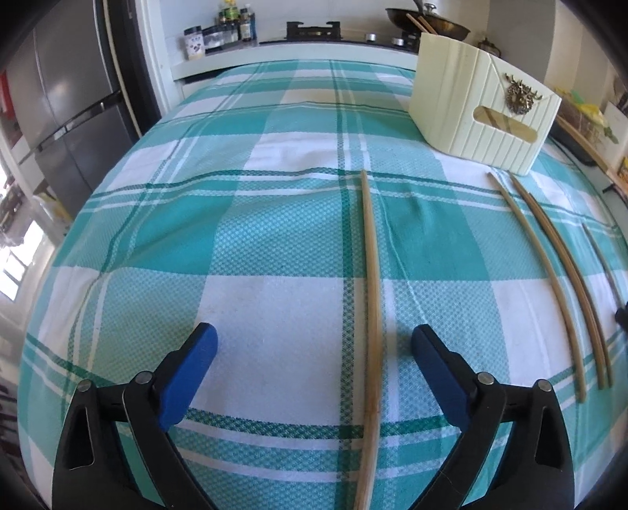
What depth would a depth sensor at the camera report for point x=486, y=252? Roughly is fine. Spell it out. One hundred thirty-seven millimetres
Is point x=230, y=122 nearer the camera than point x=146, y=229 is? No
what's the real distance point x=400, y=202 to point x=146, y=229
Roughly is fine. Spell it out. One hundred eighty-seven millimetres
